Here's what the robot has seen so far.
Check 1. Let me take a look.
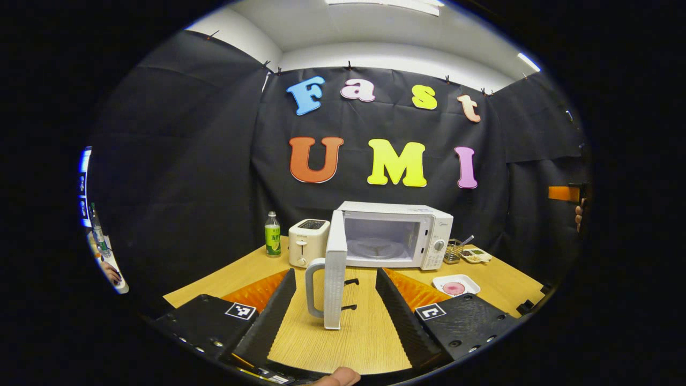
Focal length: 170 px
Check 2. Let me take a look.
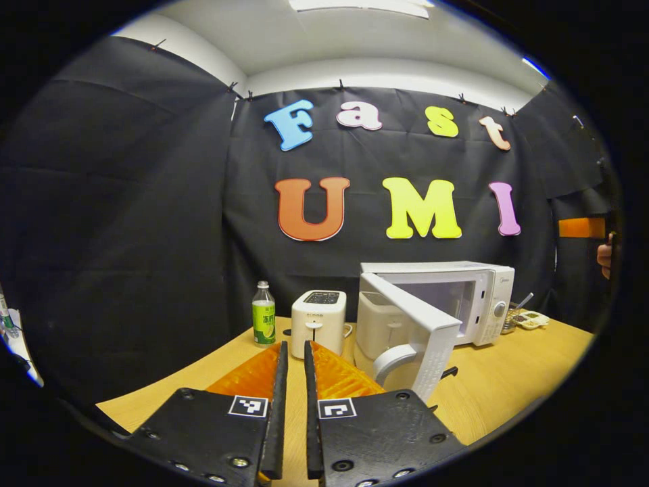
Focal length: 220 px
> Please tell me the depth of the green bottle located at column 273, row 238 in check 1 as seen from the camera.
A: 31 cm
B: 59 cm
B
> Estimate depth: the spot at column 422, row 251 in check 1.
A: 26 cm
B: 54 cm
B
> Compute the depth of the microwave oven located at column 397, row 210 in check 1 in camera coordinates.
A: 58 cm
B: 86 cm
A
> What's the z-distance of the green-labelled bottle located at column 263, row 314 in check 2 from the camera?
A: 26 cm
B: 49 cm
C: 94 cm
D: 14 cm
B
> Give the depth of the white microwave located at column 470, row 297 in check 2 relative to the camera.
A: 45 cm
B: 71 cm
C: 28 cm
A
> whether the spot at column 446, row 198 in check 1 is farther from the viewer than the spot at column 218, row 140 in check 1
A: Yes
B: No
A
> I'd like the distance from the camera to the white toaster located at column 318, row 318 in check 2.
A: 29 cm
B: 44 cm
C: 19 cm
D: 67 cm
B
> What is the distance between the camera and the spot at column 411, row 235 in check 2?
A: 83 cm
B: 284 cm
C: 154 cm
A
